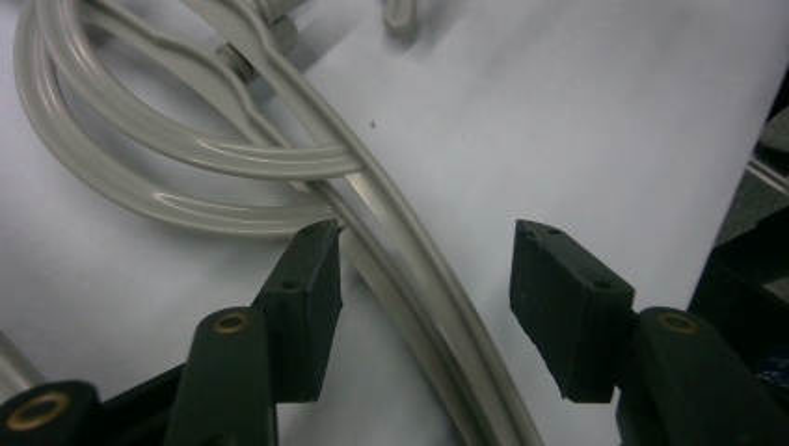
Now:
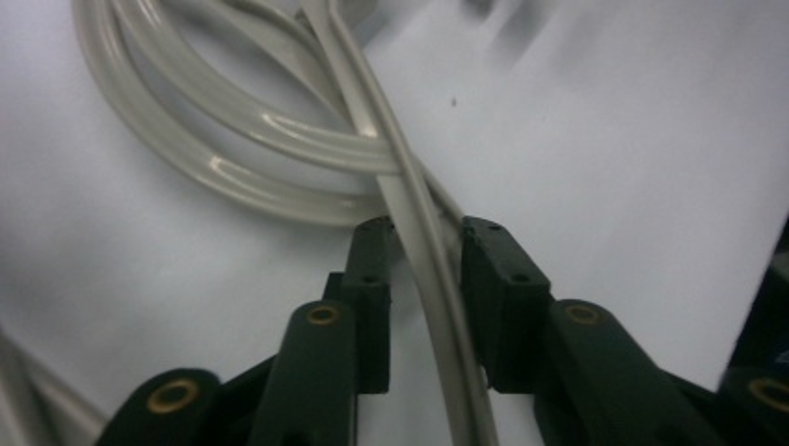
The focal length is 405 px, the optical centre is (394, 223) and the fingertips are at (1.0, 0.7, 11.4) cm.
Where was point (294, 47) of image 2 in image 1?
[215, 80]
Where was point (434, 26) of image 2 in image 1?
[354, 56]
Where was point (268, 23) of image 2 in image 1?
[191, 59]
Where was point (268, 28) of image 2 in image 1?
[191, 64]
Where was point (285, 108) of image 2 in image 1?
[218, 134]
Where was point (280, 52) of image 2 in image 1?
[201, 85]
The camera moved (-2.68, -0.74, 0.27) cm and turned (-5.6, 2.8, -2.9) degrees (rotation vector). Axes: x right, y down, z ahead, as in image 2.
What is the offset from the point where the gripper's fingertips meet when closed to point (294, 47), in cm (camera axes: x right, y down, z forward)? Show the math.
In image 1: (215, 80)
Lens distortion: small
Corrected for the turn = (215, 80) rotated by (5.6, -2.8, 2.9) degrees = (192, 20)
Disparity in x = 192 - 294 = -102 px
Pixels from centre = 192 - 394 = -202 px
Depth = (focal length × move right - pixels from centre × move ahead) / disparity = (405 × (-2.68) - (-202) × 0.27) / (-102) = (-1085.4 - (-54.54)) / (-102) = -1030.86 / (-102) = 10.1 cm
Right of the camera = (x - centre x) × depth / focal length = (294 - 394) × 10.1 / 405 = -2.5 cm
Down from the camera = (y - centre y) × depth / focal length = (47 - 223) × 10.1 / 405 = -4.4 cm
Offset = (right, down, depth) - fingertips = (-2.5, -4.4, 10.1) - (1.0, 0.7, 11.4) = (-3.5, -5.1, -1.3) cm
If I closed now, would that point be between the fingertips? no
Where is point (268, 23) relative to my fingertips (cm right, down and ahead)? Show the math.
In image 1: (191, 59)
Lens distortion: small
Corrected for the turn = (191, 59) rotated by (5.6, -2.8, 2.9) degrees = (165, -6)
Disparity in x = 165 - 268 = -103 px
Pixels from centre = 165 - 394 = -229 px
Depth = (focal length × move right - pixels from centre × move ahead) / disparity = (405 × (-2.68) - (-229) × 0.27) / (-103) = (-1085.4 - (-61.83)) / (-103) = -1023.57 / (-103) = 9.9 cm
Right of the camera = (x - centre x) × depth / focal length = (268 - 394) × 9.9 / 405 = -3.1 cm
Down from the camera = (y - centre y) × depth / focal length = (23 - 223) × 9.9 / 405 = -4.9 cm
Offset = (right, down, depth) - fingertips = (-3.1, -4.9, 9.9) - (1.0, 0.7, 11.4) = (-4.1, -5.6, -1.5) cm
If I closed now, would that point be between the fingertips? no
